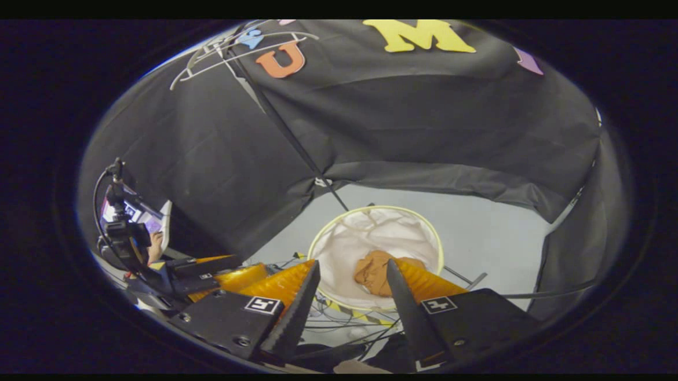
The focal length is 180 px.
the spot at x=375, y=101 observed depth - 69.5 centimetres
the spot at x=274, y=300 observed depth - 7.1 centimetres
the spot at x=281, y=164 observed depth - 109.6 centimetres
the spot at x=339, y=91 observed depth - 67.3 centimetres
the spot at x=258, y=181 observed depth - 116.1 centimetres
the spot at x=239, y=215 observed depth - 122.7 centimetres
